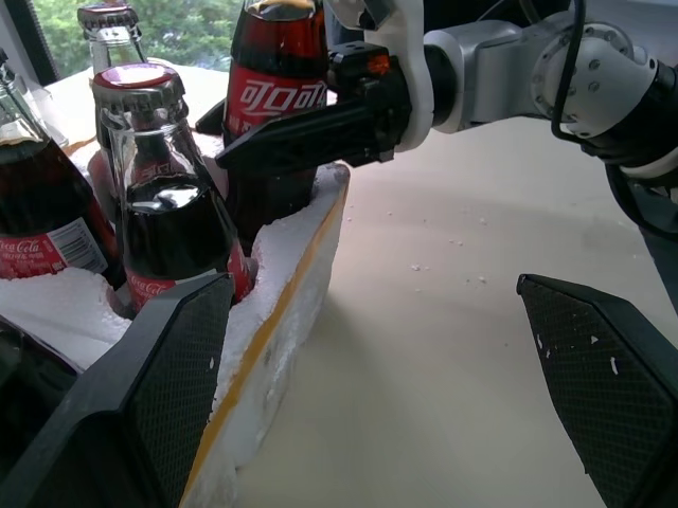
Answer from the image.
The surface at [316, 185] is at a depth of 9 inches.
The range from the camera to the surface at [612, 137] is 9 inches.
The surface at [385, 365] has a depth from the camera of 10 inches.
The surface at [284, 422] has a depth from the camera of 9 inches.
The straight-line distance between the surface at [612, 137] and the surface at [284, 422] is 10 inches.
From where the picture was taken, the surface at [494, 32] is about 9 inches away.
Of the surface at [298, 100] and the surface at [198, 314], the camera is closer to the surface at [198, 314].
